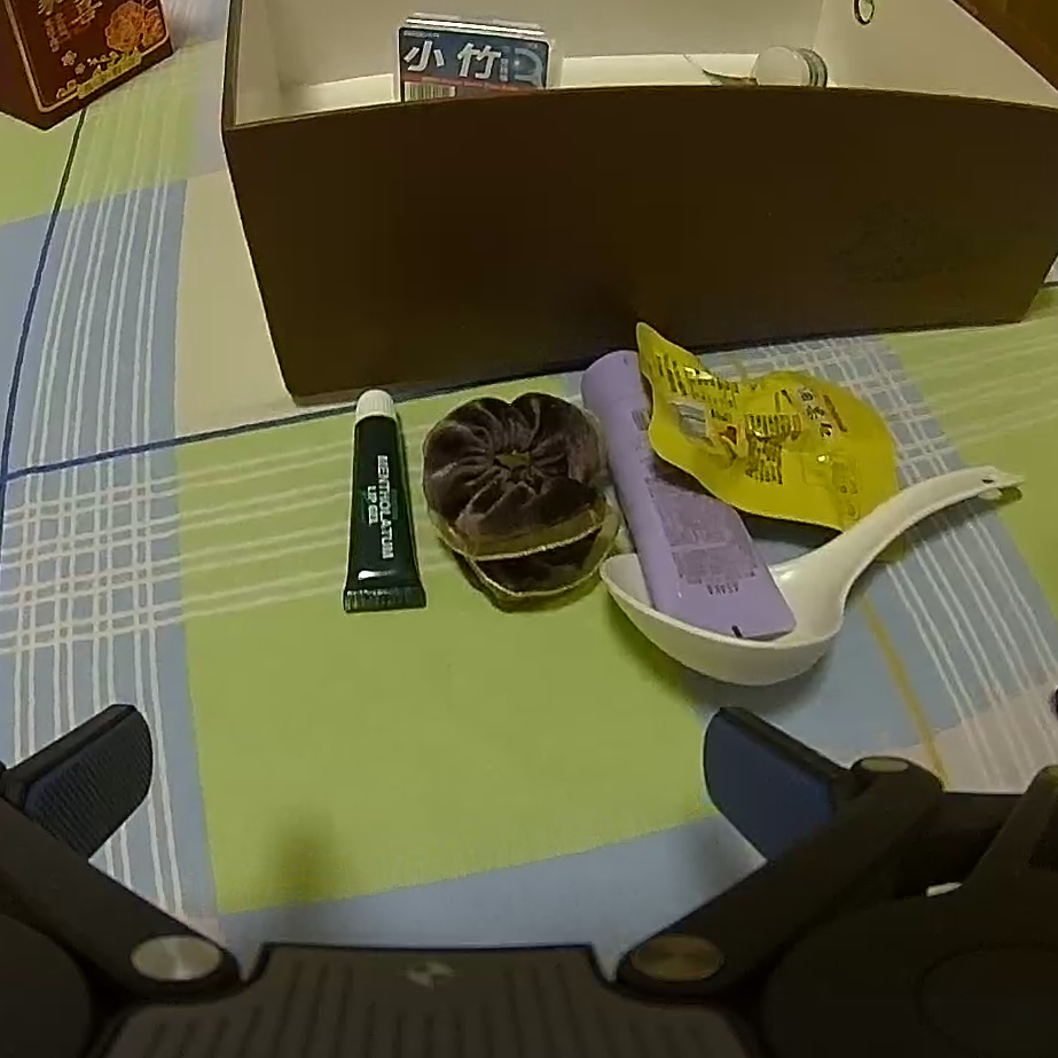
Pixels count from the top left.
Operator: In image pixel coordinates, with x growing rightward, does the brown pouch have a smaller x value than the yellow packet @ (766,443)?
Robot: Yes
Operator: Would shifting the dark green tube @ (383,514) to the right, in the camera's view, reduce its clearance from the purple tube @ (686,510)?
Robot: Yes
